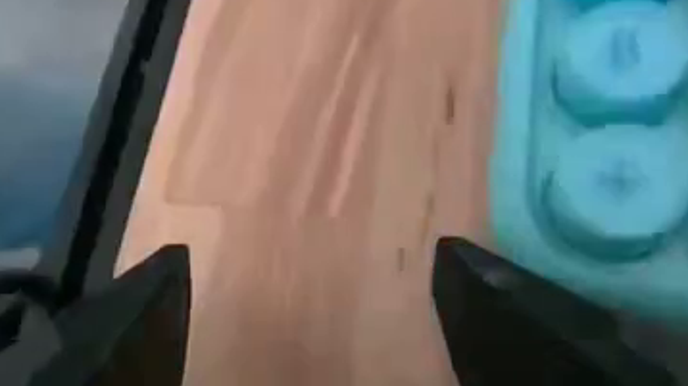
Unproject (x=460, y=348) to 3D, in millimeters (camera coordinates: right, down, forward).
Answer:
(18, 24, 101)

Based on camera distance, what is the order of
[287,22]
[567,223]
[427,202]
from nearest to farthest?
[567,223] → [427,202] → [287,22]

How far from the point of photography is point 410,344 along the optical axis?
11.2 cm

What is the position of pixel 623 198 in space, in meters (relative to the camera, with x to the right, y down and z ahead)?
(0.038, 0.001, 0.090)

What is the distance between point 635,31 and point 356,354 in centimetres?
6.9

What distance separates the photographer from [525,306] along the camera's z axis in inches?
3.28

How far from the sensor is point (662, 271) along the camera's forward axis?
92 mm

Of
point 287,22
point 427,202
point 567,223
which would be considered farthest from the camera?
point 287,22

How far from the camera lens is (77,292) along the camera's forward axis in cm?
13.1

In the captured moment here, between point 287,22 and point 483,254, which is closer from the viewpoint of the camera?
point 483,254

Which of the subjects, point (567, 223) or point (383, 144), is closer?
point (567, 223)

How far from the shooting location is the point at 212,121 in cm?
13.8

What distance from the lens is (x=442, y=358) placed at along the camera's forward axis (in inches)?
4.33

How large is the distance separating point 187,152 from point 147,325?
6.7 centimetres

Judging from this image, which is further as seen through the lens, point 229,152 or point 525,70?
point 229,152

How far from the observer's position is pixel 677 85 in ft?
0.312

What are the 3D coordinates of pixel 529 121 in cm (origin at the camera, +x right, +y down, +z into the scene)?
(2.8, -1.1, 10.1)

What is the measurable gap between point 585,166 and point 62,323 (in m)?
0.072

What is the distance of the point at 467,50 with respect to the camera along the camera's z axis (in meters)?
0.130

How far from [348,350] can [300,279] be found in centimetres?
1.6

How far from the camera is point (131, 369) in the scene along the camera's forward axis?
6.8 cm
